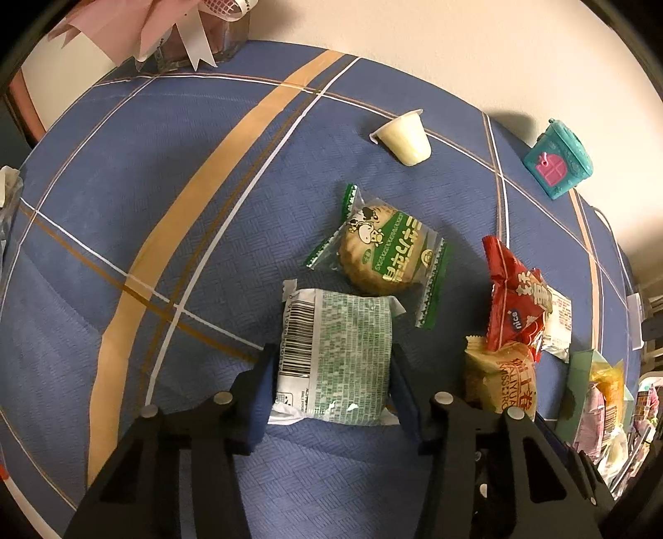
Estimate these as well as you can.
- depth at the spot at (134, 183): 0.138 m
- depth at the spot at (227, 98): 0.177 m
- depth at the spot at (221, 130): 0.163 m
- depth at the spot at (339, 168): 0.166 m
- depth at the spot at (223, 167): 0.152 m
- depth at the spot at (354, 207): 0.147 m
